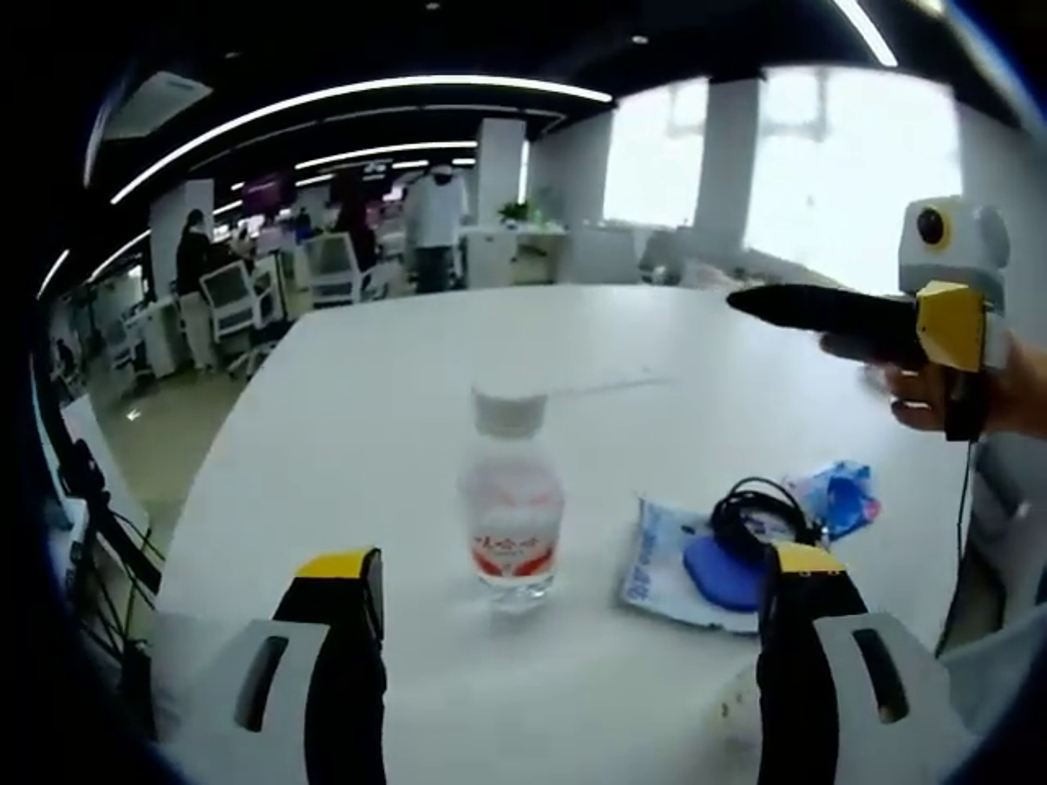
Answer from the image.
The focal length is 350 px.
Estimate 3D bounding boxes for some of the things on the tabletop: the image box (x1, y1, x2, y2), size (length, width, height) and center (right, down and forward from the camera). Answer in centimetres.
1. clear plastic bottle: [460, 391, 564, 607], [5.0, 2.3, 17.3], [-0.6, 8.4, 17.8] cm
2. blue and white packet: [620, 499, 757, 635], [11.7, 10.8, 2.5], [13.7, 14.1, 23.1] cm

